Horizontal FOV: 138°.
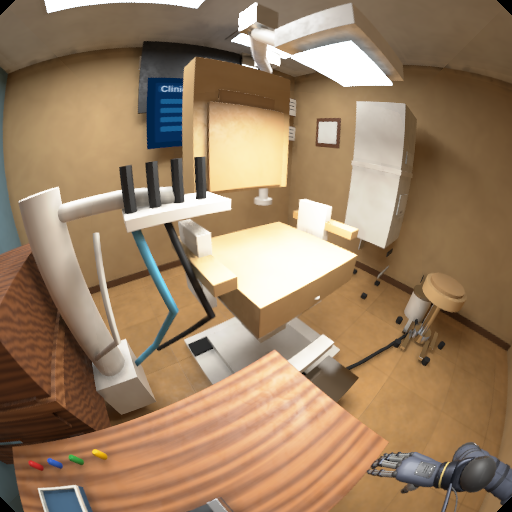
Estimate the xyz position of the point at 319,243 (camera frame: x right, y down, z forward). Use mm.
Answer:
(367, -72, 1185)

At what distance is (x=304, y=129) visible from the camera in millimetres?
2846

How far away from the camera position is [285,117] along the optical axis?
1.086 metres

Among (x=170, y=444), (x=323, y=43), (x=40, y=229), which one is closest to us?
(x=170, y=444)

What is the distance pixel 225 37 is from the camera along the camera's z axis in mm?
1383

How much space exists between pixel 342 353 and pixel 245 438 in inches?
55.06

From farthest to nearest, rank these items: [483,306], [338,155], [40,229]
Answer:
1. [338,155]
2. [483,306]
3. [40,229]

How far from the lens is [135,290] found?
2.220 meters

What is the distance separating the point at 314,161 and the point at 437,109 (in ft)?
6.445

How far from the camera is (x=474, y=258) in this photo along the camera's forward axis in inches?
56.57

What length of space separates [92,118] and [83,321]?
6.790 ft

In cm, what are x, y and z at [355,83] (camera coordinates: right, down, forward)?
(42.9, -74.4, 62.7)

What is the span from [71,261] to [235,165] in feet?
2.865

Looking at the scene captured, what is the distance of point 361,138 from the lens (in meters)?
1.619

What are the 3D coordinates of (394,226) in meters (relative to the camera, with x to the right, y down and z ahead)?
(1.380, -0.294, 1.786)

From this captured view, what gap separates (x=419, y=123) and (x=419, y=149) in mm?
315

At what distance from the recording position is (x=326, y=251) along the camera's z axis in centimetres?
109.4

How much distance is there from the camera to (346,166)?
8.292 feet

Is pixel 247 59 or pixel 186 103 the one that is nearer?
pixel 186 103

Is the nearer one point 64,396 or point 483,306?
point 64,396

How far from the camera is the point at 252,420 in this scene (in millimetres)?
471

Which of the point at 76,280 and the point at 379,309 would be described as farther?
the point at 379,309

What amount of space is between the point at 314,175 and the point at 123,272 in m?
3.017
